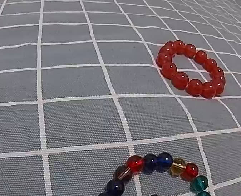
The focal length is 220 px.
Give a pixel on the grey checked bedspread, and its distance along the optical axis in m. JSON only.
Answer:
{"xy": [52, 130], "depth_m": 0.123}

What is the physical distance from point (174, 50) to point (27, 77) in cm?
14.2

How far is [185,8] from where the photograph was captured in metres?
0.351

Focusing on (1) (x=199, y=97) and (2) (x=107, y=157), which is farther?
(1) (x=199, y=97)

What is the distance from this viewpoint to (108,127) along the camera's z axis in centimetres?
13.4

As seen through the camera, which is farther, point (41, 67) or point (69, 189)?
point (41, 67)

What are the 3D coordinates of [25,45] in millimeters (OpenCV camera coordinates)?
(-81, -50, 179)

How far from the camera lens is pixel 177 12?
0.323m

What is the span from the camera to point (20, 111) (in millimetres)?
127

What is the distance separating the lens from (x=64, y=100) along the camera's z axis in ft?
0.462

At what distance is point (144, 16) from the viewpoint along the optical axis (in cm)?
27.4

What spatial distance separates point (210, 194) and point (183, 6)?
32.6 centimetres

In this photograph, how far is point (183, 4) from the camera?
37.4cm

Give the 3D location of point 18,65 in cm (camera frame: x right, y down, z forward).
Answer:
(-7.7, -2.8, 15.8)

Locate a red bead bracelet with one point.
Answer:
[180,77]

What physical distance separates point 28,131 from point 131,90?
7.9 cm

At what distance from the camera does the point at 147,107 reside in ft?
0.503

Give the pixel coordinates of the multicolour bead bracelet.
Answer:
[164,160]

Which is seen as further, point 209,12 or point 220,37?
point 209,12
